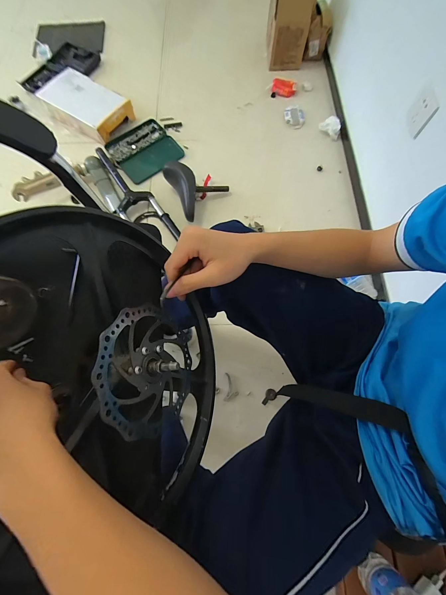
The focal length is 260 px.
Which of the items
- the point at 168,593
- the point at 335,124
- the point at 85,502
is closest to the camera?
the point at 168,593

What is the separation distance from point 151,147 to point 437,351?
1.121m

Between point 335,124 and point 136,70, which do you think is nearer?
point 335,124

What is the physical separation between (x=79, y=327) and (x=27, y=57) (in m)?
1.762

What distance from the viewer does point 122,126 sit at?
1.064m

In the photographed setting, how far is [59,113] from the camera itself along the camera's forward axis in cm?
108.3

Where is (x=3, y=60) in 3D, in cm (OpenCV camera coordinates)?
(-108.7, -117.2, 126.8)

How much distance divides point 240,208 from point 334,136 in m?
0.499

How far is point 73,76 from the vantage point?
1033 millimetres

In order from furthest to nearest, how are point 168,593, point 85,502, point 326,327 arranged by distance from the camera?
point 326,327
point 85,502
point 168,593

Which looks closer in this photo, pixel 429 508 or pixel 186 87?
pixel 429 508

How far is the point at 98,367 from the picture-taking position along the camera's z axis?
0.249 m

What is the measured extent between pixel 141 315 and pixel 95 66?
5.108 ft

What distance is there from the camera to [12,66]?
4.217ft

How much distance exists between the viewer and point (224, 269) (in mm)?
298

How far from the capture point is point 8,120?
0.905ft

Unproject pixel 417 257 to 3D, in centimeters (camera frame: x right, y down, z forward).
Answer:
(23.6, -4.8, 31.1)

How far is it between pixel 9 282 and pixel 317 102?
1300 mm

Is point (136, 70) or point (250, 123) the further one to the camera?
point (136, 70)

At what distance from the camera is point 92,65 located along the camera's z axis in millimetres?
1235

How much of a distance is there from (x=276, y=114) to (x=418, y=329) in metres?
1.120

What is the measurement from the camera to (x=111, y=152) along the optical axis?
1057 millimetres

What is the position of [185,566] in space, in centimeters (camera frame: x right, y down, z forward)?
(-2.8, 20.1, 19.1)
